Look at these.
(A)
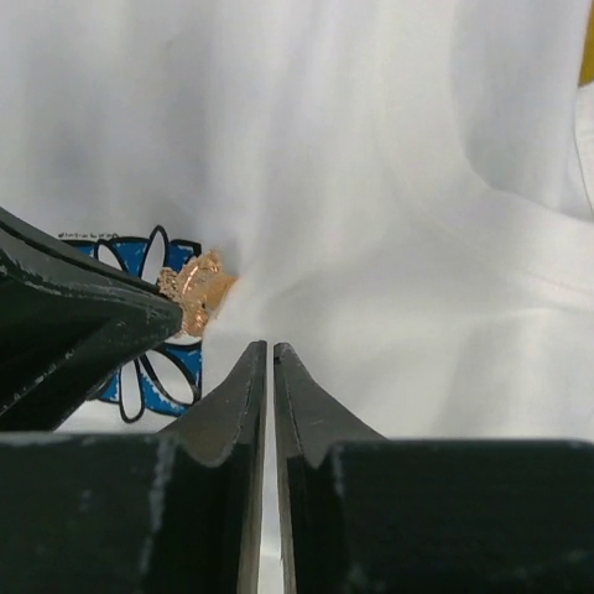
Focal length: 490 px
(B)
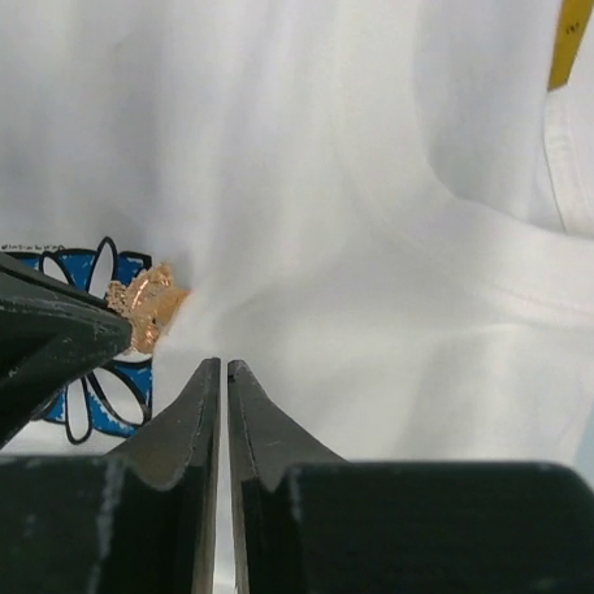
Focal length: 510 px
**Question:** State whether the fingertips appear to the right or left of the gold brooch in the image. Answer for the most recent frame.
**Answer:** right

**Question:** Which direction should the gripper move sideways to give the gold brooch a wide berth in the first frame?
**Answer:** right

